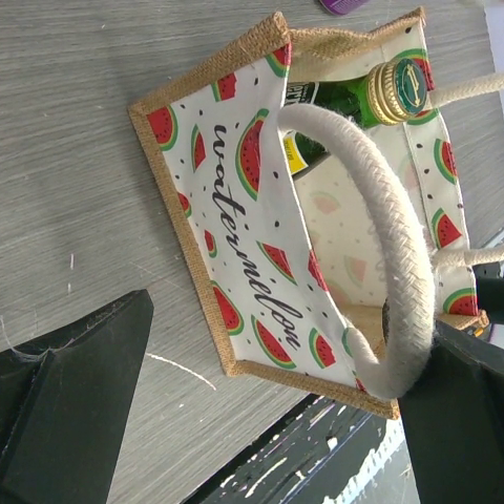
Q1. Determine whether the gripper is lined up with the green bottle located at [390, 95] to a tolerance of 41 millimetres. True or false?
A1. False.

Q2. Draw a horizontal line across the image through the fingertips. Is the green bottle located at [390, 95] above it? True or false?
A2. True.

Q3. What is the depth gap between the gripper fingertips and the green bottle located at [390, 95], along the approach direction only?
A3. About 8.8 centimetres, forward only.

